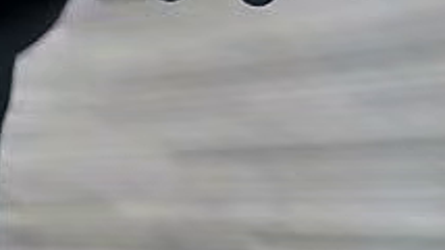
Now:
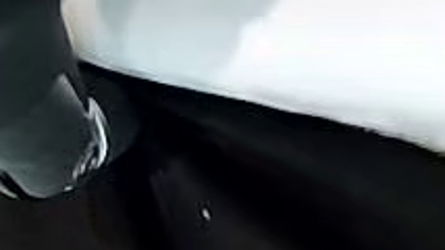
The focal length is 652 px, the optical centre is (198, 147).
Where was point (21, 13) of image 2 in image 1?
on the gripper
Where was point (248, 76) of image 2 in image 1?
out of view
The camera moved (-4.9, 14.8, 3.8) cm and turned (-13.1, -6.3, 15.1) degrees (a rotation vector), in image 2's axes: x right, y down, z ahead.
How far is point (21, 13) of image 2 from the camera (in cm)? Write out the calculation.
In image 1: it moves with the camera, so can't triangulate
Depth ~ 6.7 cm
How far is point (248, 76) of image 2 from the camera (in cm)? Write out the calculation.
In image 1: out of view, so can't triangulate
Depth ~ 9.7 cm
